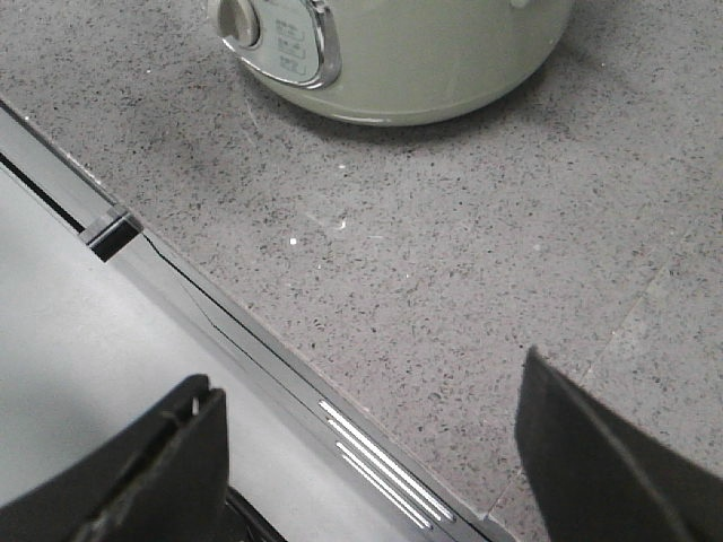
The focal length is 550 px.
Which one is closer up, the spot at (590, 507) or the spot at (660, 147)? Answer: The spot at (590, 507)
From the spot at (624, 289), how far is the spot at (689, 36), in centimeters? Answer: About 22.3 cm
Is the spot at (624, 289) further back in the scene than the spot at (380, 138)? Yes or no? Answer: No
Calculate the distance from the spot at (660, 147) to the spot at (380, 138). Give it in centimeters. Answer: About 18.2 cm
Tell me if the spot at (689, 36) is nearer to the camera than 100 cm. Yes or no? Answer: Yes
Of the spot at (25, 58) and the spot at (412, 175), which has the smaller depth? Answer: The spot at (412, 175)
